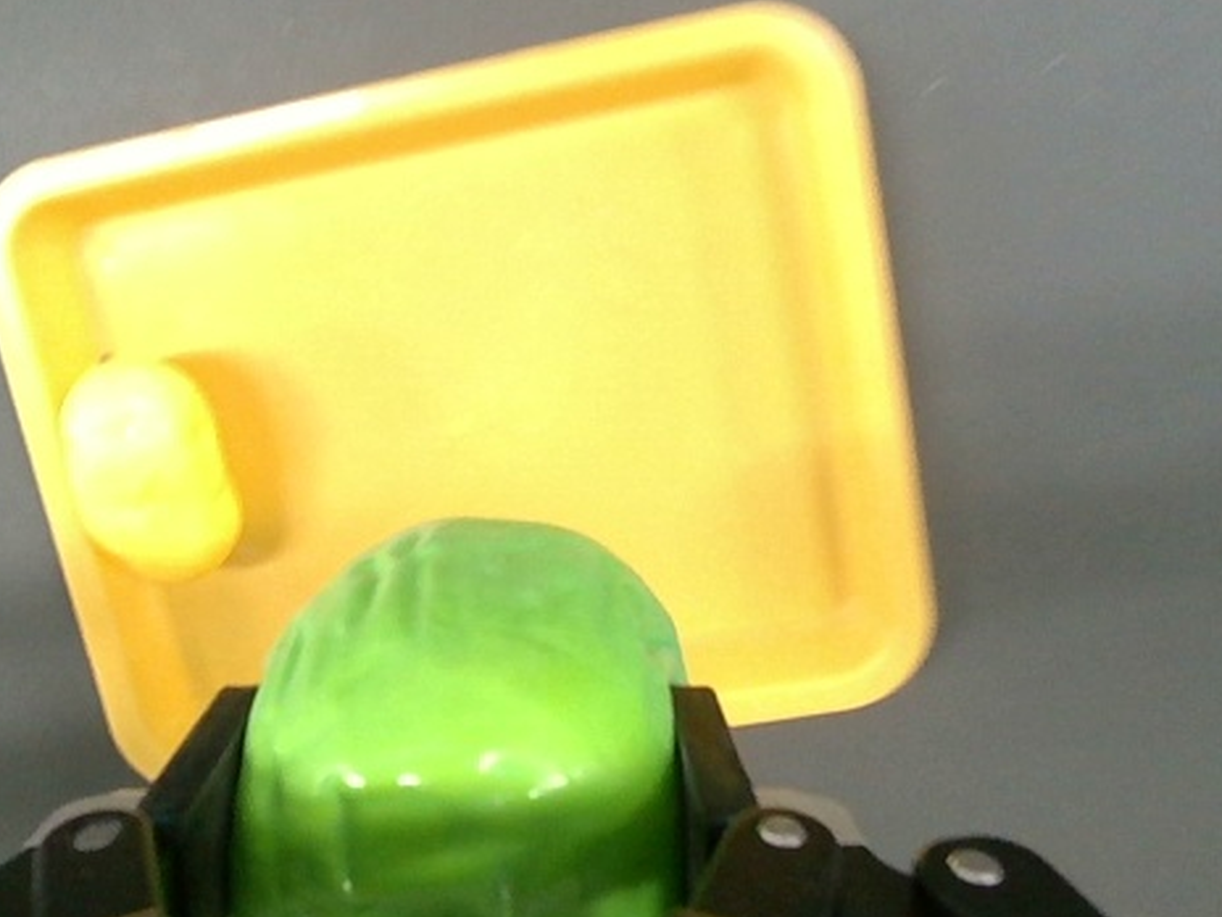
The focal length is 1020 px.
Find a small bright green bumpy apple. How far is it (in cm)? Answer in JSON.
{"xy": [456, 847], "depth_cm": 12.3}
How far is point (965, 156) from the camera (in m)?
0.378
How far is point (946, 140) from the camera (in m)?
0.378
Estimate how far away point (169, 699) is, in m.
0.429
